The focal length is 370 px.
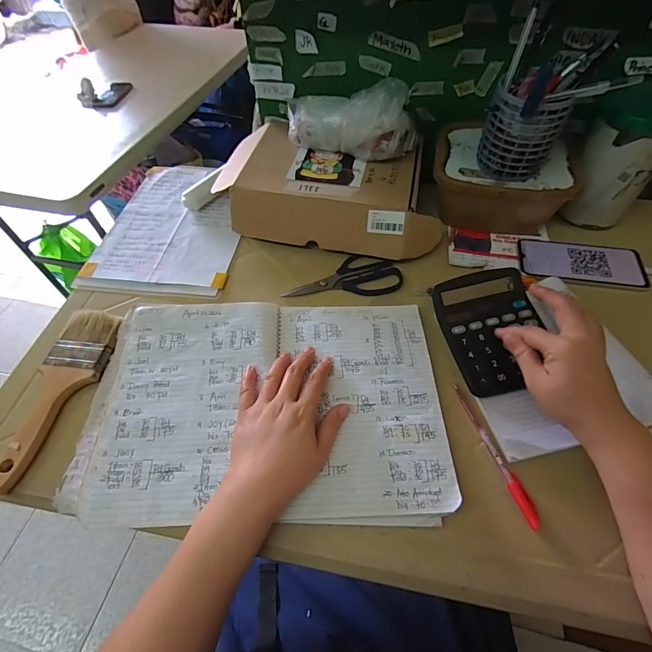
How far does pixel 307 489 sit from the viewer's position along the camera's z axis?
0.359 metres

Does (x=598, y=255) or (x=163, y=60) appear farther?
(x=163, y=60)

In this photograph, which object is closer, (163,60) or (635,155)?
(635,155)

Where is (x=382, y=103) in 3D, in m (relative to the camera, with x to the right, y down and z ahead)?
(0.075, -0.294, 0.493)

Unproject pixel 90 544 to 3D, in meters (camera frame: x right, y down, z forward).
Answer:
(-0.600, 0.557, 0.951)

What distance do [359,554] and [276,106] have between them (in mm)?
658

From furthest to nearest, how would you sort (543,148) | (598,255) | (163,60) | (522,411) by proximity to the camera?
(163,60) → (598,255) → (543,148) → (522,411)

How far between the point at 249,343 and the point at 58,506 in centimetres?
24.8

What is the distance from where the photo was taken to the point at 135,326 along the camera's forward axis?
1.518ft

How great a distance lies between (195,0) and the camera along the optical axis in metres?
2.026

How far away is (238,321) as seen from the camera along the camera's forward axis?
18.14 inches

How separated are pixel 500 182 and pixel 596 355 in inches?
10.48

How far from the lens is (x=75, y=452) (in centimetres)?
39.5

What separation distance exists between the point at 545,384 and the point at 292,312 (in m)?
0.293

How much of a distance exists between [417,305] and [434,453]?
195 millimetres

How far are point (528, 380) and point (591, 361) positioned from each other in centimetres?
5.8

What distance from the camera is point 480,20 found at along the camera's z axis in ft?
1.595

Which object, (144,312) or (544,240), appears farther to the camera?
(544,240)

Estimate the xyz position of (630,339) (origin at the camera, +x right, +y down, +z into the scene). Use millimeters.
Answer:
(387, 18, 475)

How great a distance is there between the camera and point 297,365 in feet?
1.330

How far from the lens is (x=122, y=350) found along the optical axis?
1.480 feet

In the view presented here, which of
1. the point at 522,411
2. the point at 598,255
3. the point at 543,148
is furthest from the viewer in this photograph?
the point at 598,255

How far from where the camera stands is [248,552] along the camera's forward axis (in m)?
0.314
